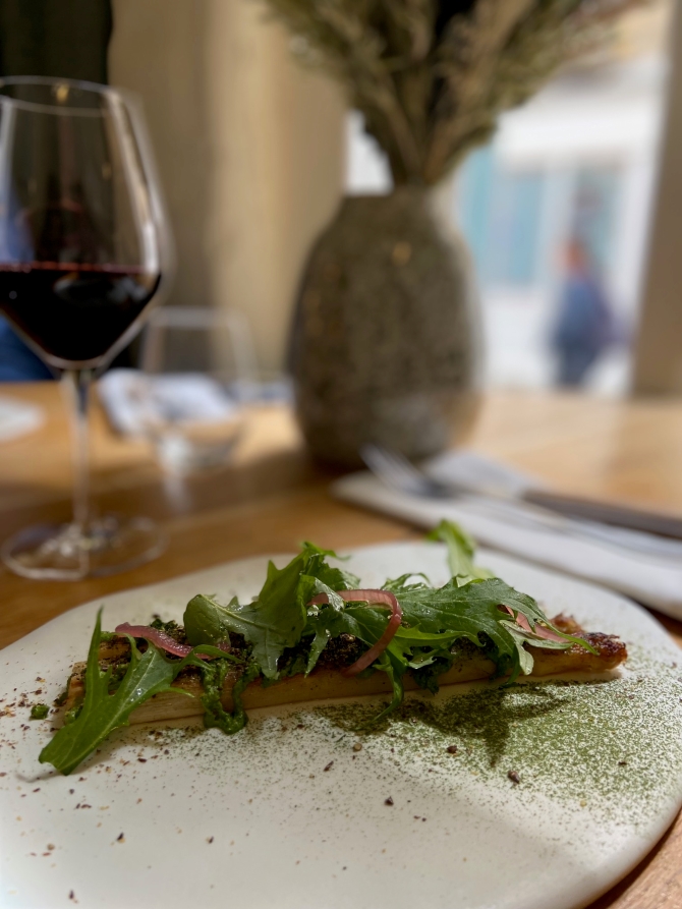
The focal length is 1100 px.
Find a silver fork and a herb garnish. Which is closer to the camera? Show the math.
Silver fork: at (407, 474), depth ≈ 58.5 cm
Herb garnish: at (308, 636), depth ≈ 36.3 cm
Compare the depths: 36.3 < 58.5
Closer: herb garnish
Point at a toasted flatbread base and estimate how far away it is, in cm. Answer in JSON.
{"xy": [351, 685], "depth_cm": 36.3}
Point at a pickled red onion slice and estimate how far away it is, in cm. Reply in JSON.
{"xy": [160, 639], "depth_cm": 35.7}
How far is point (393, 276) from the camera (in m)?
0.60
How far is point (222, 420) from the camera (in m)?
0.64
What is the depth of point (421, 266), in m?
0.61
